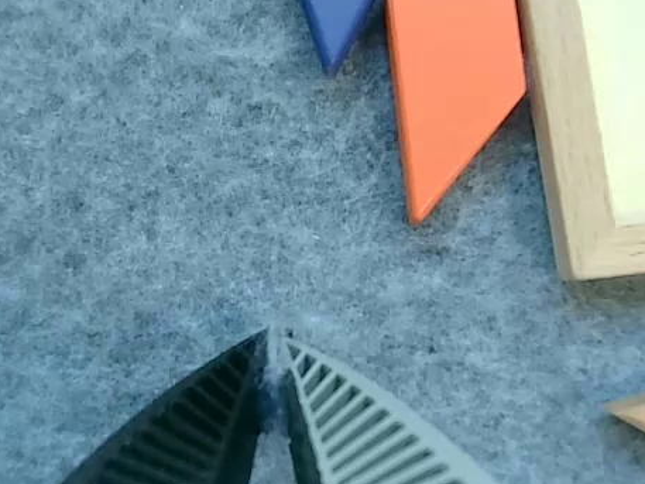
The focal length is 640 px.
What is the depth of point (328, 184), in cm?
13.2
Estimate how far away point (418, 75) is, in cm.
12.3
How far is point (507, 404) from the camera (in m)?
0.127
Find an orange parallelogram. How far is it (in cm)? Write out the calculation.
Position in the image: (459, 83)
Opposite edges: (393, 74), (521, 59)
Apparent size = √((521 - 393)² + (74 - 59)²) = 129 px
Actual size ≈ 2.5 cm
Distance from the camera = focal length × actual size / apparent size = 640 × 2.5 / 129 = 12.4 cm
